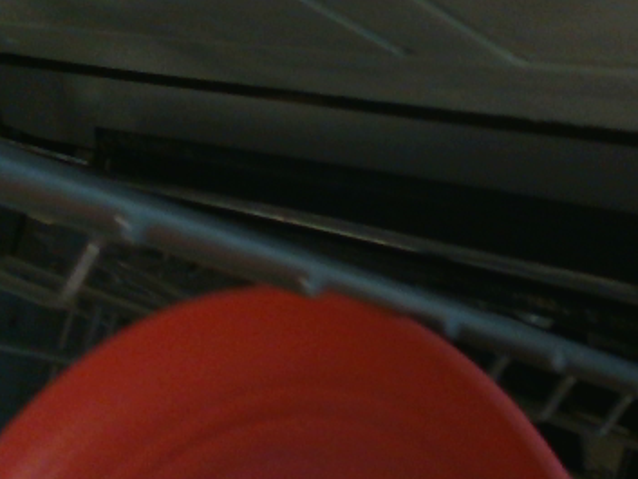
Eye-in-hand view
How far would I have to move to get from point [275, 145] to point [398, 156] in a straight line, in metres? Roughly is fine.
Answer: about 0.08m
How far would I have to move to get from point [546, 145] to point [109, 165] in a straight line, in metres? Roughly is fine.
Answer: about 0.30m
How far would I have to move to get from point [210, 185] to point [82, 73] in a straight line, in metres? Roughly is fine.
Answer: about 0.11m
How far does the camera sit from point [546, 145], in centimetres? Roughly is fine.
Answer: about 40cm
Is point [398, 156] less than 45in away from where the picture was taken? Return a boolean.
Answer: true
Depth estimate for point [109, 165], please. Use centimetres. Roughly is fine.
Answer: about 62cm
